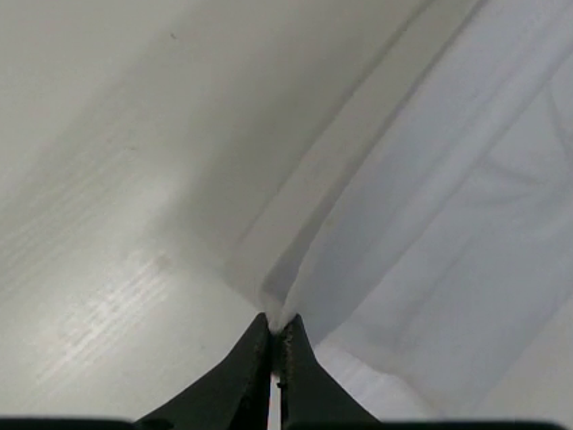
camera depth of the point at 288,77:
12.0 inches
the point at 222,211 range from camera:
12.0 inches
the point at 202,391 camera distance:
3.5 inches
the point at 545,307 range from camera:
13.1 inches
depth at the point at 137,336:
11.9 inches
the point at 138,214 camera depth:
11.8 inches
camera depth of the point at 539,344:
13.2 inches
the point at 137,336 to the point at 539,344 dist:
10.0 inches
